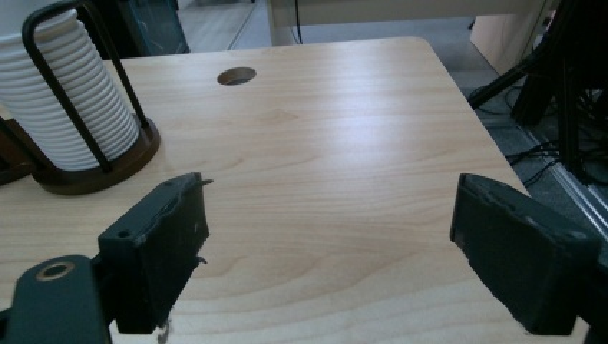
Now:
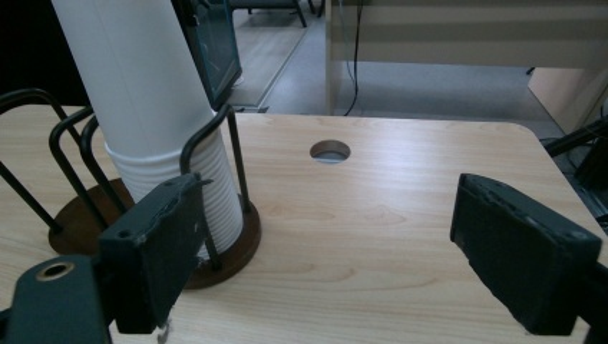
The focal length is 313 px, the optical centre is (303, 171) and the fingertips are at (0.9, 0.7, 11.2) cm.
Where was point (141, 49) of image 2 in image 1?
out of view
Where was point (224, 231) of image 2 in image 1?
[114, 142]
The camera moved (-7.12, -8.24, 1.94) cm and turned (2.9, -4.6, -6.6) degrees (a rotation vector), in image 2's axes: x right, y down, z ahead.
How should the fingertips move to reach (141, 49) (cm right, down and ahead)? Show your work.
In image 1: out of view, so can't triangulate
Depth by eye: about 16.0 cm
Right of the camera = (x - centre x) * depth / focal length = (141 - 303) * 16.0 / 313 = -8.3 cm
Down from the camera = (y - centre y) * depth / focal length = (49 - 171) * 16.0 / 313 = -6.2 cm
Offset = (right, down, depth) - fingertips = (-8.3, -6.2, 16.0) - (0.9, 0.7, 11.2) = (-9.2, -6.9, 4.8) cm
Between the fingers? no
